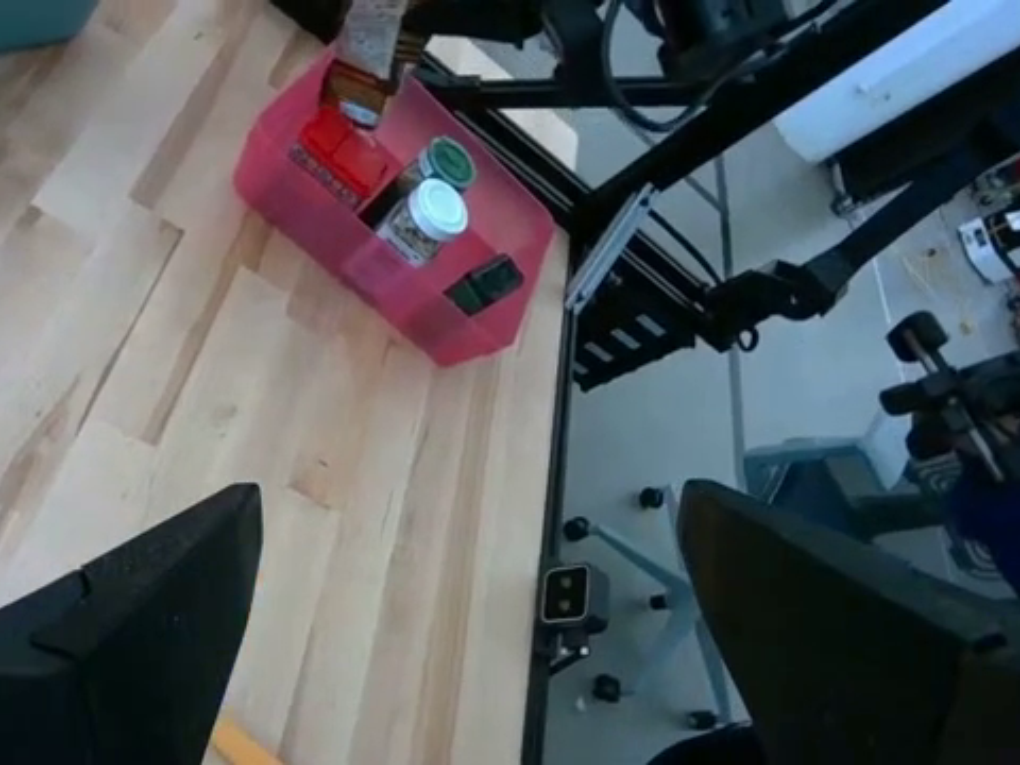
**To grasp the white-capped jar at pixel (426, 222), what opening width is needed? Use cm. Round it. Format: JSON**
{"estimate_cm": 4}

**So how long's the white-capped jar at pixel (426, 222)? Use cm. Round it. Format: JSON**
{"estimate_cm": 6}

